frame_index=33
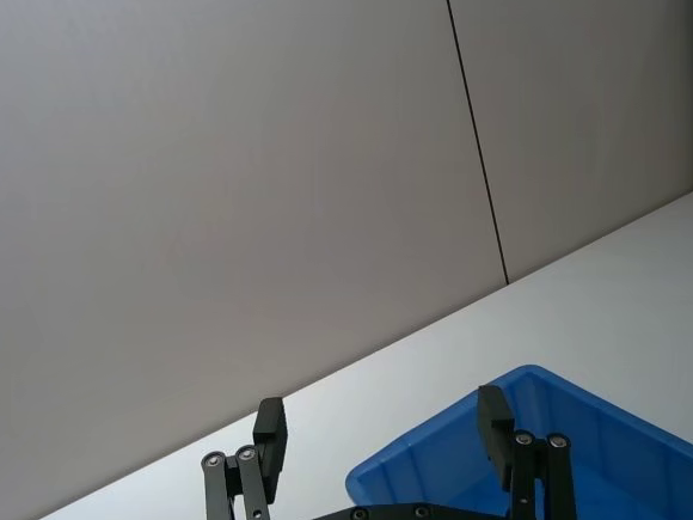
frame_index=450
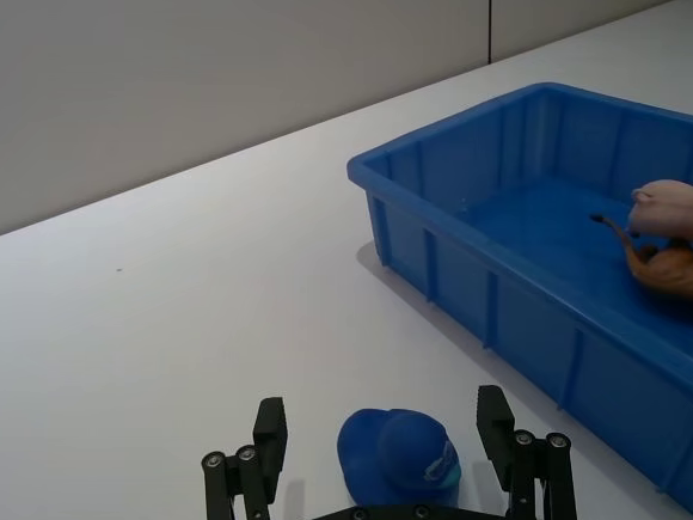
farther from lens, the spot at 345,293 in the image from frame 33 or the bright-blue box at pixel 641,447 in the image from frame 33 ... the spot at 345,293 in the image from frame 33
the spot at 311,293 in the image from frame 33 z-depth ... 562mm
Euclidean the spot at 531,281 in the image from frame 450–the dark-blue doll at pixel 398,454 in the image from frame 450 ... 81mm
